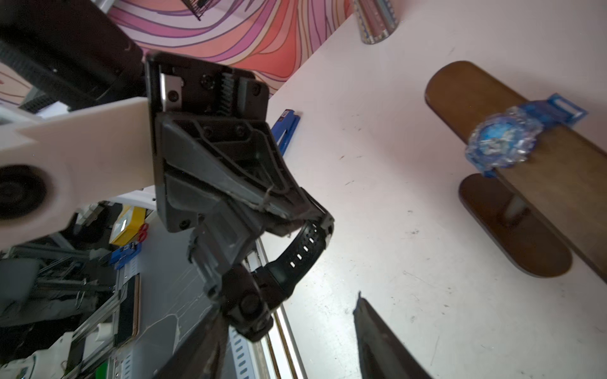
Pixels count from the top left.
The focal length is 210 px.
Operator: Which sideways direction, left or right, would not bring the gripper nearer to the translucent blue watch as the camera sees it?
Robot: left
Operator: If the dark brown wooden stand at <540, 209> were nudged toward the picture's centre line, which way would it travel, right or left?
Robot: left
Operator: The dark brown wooden stand at <540, 209> would end up on which side, right or left, if the picture were turned through 180°?
Robot: left
Operator: To tow the translucent blue watch toward the nearer side edge of the picture, do you pull it left?
Robot: no
